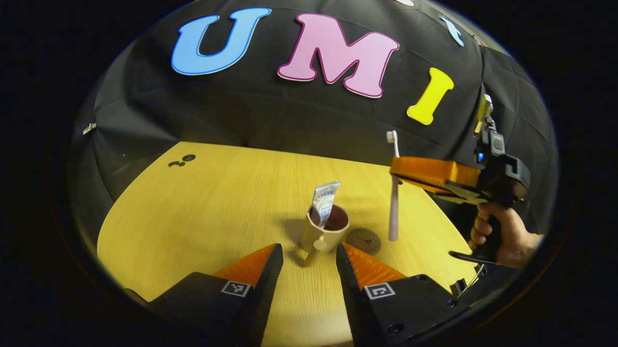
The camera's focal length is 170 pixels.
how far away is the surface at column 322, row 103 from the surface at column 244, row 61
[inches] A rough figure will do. Around 12 inches.
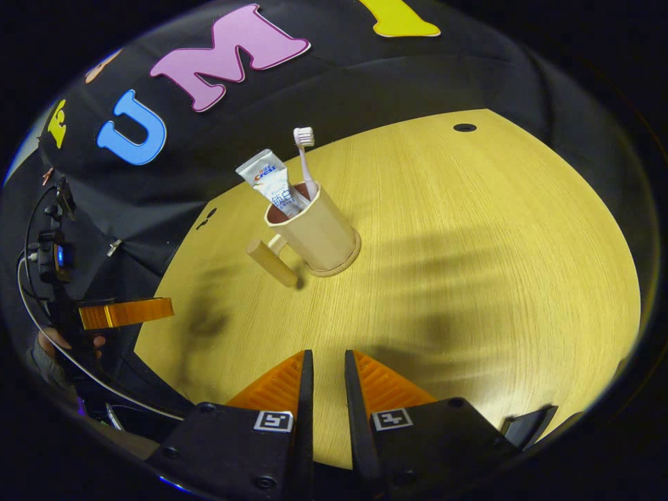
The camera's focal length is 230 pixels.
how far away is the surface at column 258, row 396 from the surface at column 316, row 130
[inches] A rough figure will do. Around 25 inches.
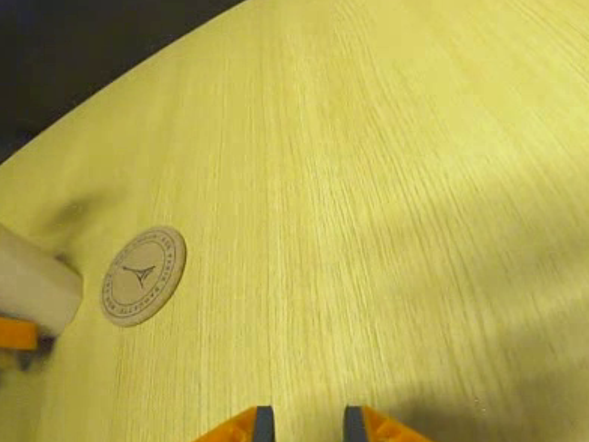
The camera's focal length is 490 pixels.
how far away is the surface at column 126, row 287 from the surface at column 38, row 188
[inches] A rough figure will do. Around 13 inches.
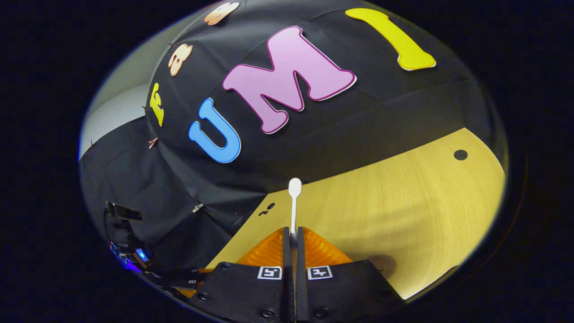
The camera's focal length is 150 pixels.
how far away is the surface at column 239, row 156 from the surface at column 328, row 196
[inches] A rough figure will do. Around 17 inches.
